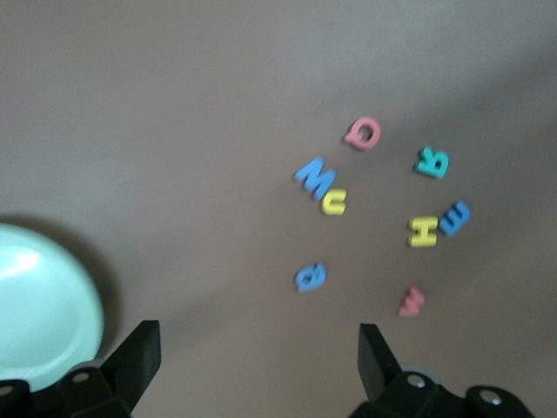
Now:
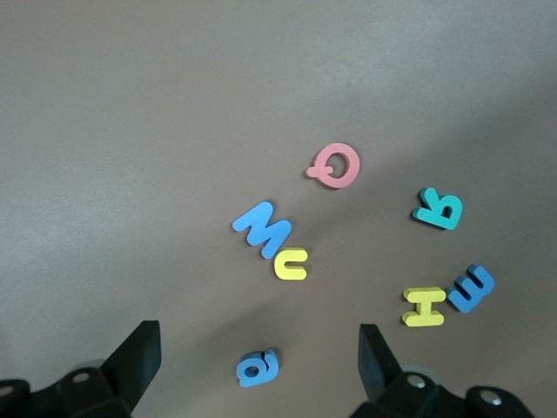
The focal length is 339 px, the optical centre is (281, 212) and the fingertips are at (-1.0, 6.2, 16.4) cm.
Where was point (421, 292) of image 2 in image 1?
[421, 220]
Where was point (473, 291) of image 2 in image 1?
[455, 220]
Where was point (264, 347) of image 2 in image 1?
[315, 261]
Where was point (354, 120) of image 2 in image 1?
[376, 101]
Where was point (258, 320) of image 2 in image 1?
[312, 241]
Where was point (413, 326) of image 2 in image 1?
[415, 247]
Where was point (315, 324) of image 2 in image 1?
[350, 245]
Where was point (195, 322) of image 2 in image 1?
[267, 244]
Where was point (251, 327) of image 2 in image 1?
[306, 248]
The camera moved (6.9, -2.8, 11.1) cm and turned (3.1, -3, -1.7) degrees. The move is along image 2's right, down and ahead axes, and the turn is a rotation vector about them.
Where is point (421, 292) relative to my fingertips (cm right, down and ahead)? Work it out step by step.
In image 1: (421, 220)
Lens distortion: small
Corrected for the turn = (421, 220) rotated by (-3.1, 3, 1.7) degrees = (442, 243)
Parallax in y = 243 - 292 = -49 px
Pixels from centre = 243 - 212 = 31 px
Depth = (focal length * move down - pixels from centre * move ahead) / parallax = (339 * (-2.8) - 31 * 11.1) / (-49) = (-949.2 - 344.1) / (-49) = -1293.3 / (-49) = 26.4 cm
Right of the camera = (x - centre x) * depth / focal length = (421 - 281) * 26.4 / 339 = 10.9 cm
Down from the camera = (y - centre y) * depth / focal length = (292 - 212) * 26.4 / 339 = 6.2 cm
Offset = (right, down, depth) - fingertips = (10.9, 6.2, 26.4) - (-1.0, 6.2, 16.4) = (11.9, 0.0, 10.0) cm
Between the fingers? no
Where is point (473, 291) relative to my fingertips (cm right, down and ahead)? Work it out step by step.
In image 1: (455, 220)
Lens distortion: small
Corrected for the turn = (455, 220) rotated by (-3.1, 3, 1.7) degrees = (478, 244)
Parallax in y = 244 - 291 = -47 px
Pixels from centre = 244 - 212 = 32 px
Depth = (focal length * move down - pixels from centre * move ahead) / parallax = (339 * (-2.8) - 32 * 11.1) / (-47) = (-949.2 - 355.2) / (-47) = -1304.4 / (-47) = 27.8 cm
Right of the camera ≈ 16.0 cm
Down from the camera ≈ 6.5 cm
Offset = (right, down, depth) - fingertips = (16.0, 6.5, 27.8) - (-1.0, 6.2, 16.4) = (17.0, 0.3, 11.4) cm
Between the fingers? no
